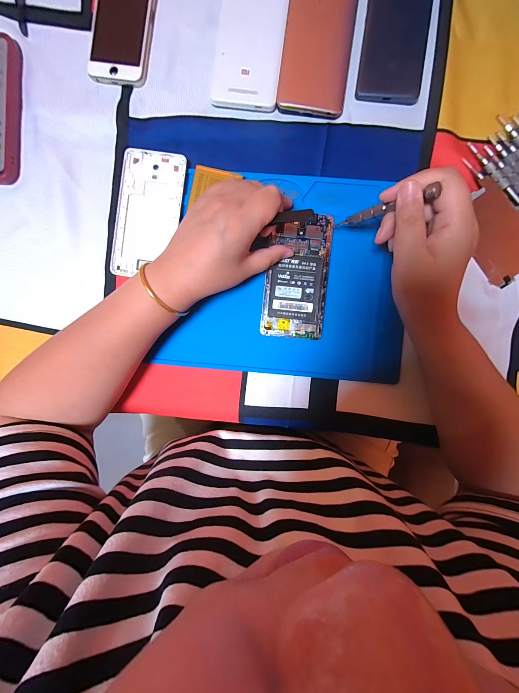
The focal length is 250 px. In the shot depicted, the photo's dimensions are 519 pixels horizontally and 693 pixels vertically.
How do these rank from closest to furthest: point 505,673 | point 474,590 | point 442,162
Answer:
point 505,673 → point 474,590 → point 442,162

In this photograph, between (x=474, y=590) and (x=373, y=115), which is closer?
(x=474, y=590)

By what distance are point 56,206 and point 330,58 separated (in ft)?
1.178

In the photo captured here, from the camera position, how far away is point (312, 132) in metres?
0.280

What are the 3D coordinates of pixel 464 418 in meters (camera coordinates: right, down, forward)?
(0.195, 0.069, 0.235)

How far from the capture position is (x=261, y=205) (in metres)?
0.213

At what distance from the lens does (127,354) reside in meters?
0.246

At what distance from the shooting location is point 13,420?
0.745ft

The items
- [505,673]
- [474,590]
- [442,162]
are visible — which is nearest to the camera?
[505,673]

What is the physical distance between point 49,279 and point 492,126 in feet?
1.780

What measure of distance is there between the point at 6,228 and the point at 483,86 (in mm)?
571

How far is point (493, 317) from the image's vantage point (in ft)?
0.919

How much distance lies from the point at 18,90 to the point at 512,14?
0.560 m

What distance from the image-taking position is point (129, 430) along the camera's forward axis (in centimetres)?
47.0

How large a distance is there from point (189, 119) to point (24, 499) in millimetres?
400

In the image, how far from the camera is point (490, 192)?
10.63 inches

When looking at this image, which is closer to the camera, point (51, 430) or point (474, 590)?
point (474, 590)

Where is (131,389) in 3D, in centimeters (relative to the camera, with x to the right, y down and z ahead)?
(-15.3, 5.2, 29.6)

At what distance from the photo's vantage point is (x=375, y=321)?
0.930 ft

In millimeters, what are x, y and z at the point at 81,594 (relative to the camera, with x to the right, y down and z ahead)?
(-101, 141, 140)

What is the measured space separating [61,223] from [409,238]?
373 millimetres

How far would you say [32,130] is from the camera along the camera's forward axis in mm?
288

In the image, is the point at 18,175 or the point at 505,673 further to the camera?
the point at 18,175
